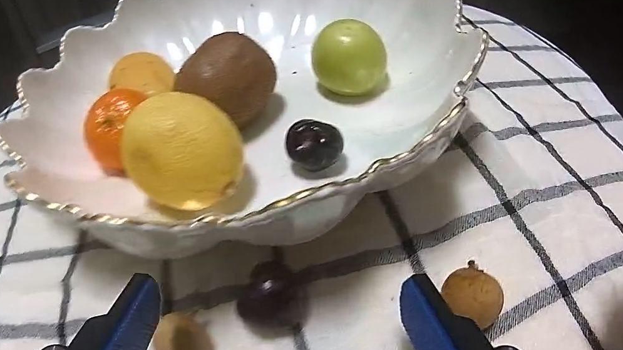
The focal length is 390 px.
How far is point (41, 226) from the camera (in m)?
0.210
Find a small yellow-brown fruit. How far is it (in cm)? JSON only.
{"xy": [469, 290], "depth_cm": 12.7}
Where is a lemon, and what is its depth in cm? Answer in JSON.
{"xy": [181, 143], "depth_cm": 16.0}
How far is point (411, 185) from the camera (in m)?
0.194
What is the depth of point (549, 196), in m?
0.171
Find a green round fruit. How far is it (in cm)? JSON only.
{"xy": [347, 52], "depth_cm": 21.6}
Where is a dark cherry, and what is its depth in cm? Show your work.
Location: (313, 143)
Edges: (285, 139), (341, 153)
Span in the image = √((341 − 285)² + (153 − 139)²) = 58 px
Real span ≈ 2.8 cm
Depth = focal length × real span ÷ span in the image = 390 × 2.8 ÷ 58 = 18.8 cm
